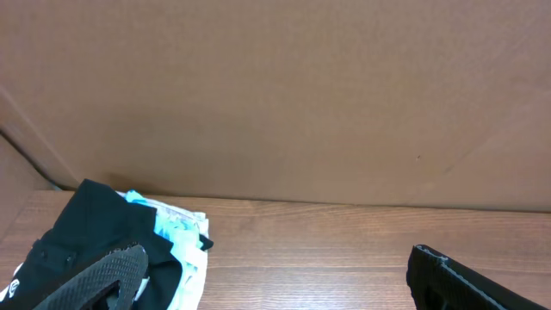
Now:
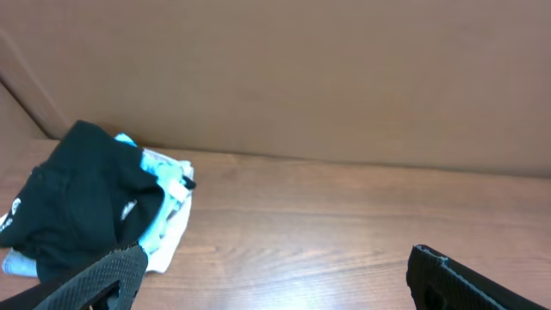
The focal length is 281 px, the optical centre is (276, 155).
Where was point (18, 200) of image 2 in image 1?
[16, 281]
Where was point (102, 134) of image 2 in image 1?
[111, 197]
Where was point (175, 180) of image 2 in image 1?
[191, 245]
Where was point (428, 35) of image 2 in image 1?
[475, 86]
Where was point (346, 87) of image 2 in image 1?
[378, 136]
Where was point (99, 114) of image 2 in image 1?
[107, 167]
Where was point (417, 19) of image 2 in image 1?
[466, 70]
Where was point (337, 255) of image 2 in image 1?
out of view
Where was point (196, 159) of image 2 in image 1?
[211, 208]
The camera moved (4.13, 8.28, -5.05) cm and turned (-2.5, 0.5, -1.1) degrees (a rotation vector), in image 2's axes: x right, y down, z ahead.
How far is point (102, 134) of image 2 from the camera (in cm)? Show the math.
Same point in image 1: (111, 197)
Lens distortion: small
With the camera's turn undone = (111, 197) rotated by (2.5, -0.5, 1.1) degrees = (108, 182)
Disparity in y = 182 - 134 = 48 px
Pixels from centre = 182 - 155 = 27 px
Depth = (focal length * move down - pixels from centre * move ahead) / disparity = (281 * 8.28 - 27 * (-5.05)) / 48 = (2326.68 - (-136.35)) / 48 = 2463.03 / 48 = 51.3 cm
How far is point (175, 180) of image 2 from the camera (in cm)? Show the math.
Same point in image 1: (191, 245)
Lens distortion: small
With the camera's turn undone = (191, 245) rotated by (2.5, -0.5, 1.1) degrees = (188, 230)
Disparity in y = 230 - 180 = 50 px
Pixels from centre = 230 - 155 = 75 px
Depth = (focal length * move down - pixels from centre * move ahead) / disparity = (281 * 8.28 - 75 * (-5.05)) / 50 = (2326.68 - (-378.75)) / 50 = 2705.43 / 50 = 54.1 cm
